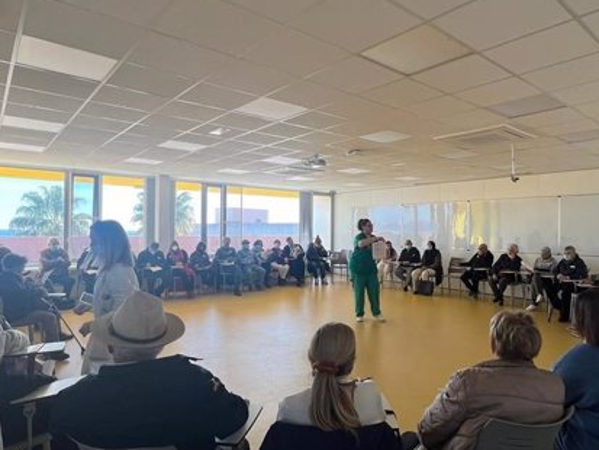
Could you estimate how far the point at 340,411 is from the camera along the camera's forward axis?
1309mm

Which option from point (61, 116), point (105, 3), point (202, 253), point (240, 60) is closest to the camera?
point (105, 3)

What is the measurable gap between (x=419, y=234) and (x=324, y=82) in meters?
9.36

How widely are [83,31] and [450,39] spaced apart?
2.67 m

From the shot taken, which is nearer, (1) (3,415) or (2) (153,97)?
(1) (3,415)

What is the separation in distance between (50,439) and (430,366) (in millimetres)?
3504

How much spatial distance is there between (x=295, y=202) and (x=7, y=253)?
10.1 meters

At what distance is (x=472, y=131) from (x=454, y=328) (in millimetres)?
2946

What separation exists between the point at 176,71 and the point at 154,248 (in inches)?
255

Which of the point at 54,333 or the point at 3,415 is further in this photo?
the point at 54,333

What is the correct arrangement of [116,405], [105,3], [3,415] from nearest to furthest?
[116,405] < [3,415] < [105,3]

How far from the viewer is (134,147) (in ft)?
24.8

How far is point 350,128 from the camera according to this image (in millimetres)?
5807

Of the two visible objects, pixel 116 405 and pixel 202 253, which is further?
pixel 202 253

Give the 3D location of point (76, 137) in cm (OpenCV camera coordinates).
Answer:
(-340, -135, 683)

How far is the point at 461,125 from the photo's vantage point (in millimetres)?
5480

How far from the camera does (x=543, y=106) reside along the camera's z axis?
4.59 metres

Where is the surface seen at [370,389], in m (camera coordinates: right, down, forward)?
(0.24, 0.55, 1.42)

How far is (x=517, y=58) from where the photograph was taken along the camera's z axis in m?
3.36

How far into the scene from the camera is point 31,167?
10082 mm

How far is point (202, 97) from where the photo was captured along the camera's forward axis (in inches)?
184

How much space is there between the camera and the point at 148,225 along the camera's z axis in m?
11.5

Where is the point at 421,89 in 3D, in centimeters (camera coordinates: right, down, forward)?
(122, -134, 417)
